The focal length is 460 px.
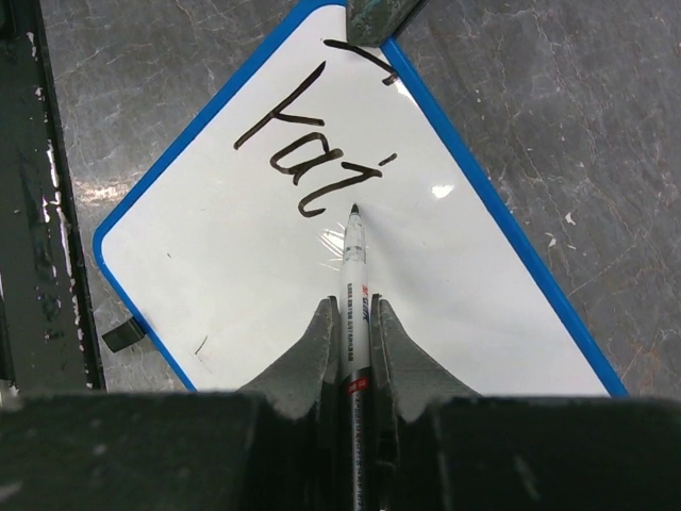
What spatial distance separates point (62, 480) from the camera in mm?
31

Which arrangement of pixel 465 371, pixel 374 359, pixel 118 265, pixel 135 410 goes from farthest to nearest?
pixel 118 265 > pixel 465 371 > pixel 374 359 > pixel 135 410

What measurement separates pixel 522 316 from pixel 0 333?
0.976ft

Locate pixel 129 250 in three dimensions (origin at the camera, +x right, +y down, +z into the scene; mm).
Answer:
(-115, -3, 257)

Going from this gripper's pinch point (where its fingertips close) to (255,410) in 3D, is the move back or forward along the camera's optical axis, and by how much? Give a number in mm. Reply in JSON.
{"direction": "back", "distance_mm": 116}

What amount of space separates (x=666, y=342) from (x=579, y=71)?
0.774 feet

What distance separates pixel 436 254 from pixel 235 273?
0.103m

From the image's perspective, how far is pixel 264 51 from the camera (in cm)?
18.8

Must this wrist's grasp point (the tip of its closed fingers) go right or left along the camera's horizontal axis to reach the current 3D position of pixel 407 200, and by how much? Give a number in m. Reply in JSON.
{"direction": "right", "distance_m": 0.021}

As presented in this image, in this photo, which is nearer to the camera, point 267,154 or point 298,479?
point 298,479

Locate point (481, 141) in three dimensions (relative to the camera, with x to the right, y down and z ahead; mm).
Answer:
(109, -88, 349)

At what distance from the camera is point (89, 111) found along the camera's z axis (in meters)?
0.302

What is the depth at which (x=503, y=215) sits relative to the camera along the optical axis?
6.74 inches

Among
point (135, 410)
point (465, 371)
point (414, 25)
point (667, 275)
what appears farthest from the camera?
point (667, 275)

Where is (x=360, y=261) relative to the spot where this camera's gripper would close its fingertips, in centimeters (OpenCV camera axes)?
(0.1, -1.5, 1.3)

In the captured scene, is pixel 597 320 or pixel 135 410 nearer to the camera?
pixel 135 410

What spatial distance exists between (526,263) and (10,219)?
29.8 cm

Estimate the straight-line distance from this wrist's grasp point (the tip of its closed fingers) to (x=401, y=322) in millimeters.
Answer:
60

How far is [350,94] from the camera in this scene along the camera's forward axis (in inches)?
7.09

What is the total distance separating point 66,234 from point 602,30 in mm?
438

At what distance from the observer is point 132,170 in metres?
0.304

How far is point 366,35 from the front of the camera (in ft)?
0.544

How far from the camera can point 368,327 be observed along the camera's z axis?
113 mm

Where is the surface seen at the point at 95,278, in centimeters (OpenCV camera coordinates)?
(-15.4, 1.5, 29.7)

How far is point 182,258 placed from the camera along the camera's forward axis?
0.244 meters

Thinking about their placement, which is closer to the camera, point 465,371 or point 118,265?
point 465,371
